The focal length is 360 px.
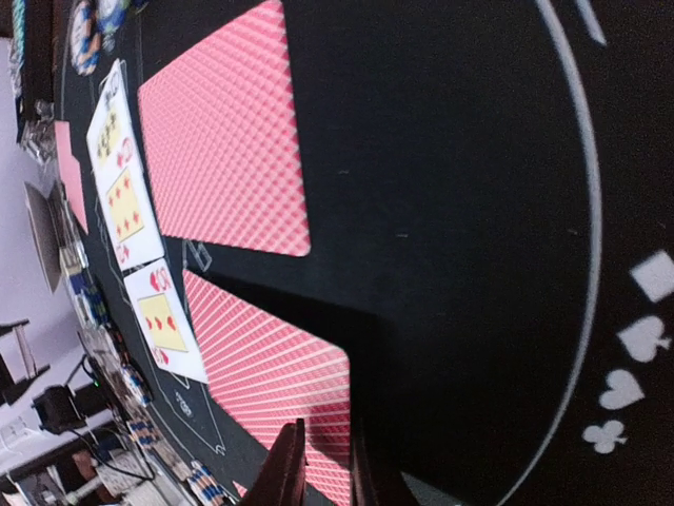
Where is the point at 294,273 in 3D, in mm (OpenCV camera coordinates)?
(-8, 5, 92)

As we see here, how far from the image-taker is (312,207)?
3.20 inches

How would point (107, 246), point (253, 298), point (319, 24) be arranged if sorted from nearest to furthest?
point (319, 24)
point (253, 298)
point (107, 246)

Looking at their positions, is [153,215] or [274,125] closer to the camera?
[274,125]

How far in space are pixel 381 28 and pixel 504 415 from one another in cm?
7.9

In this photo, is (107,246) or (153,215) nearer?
(153,215)

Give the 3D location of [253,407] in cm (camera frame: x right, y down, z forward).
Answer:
(-2.8, 5.7, 12.5)

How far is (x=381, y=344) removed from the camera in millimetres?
79

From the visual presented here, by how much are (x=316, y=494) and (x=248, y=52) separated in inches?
6.19

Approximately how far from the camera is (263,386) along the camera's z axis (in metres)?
0.110

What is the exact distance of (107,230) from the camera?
0.681ft

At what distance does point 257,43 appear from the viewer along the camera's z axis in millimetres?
77

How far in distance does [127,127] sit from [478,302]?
15.6cm

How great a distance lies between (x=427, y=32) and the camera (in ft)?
0.170

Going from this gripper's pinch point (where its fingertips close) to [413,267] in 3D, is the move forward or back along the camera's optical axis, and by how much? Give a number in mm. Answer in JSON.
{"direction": "back", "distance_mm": 25}

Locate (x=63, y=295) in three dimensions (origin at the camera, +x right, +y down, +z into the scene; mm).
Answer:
(-605, 97, 673)

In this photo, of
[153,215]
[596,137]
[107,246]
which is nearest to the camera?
[596,137]

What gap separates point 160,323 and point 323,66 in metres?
0.163

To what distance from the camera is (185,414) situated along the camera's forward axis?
0.212m

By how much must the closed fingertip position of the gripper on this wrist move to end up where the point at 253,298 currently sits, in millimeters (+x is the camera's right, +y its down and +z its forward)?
(-23, -38, 15)

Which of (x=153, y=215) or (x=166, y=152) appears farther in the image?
(x=153, y=215)

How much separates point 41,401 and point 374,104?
2.367 ft

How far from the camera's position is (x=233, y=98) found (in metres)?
0.088

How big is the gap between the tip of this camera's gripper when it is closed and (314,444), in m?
0.009

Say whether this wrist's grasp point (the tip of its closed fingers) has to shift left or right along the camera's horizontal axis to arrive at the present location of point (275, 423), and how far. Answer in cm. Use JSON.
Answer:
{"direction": "left", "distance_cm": 1.8}

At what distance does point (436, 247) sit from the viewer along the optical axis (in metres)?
0.064

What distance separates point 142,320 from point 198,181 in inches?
5.41
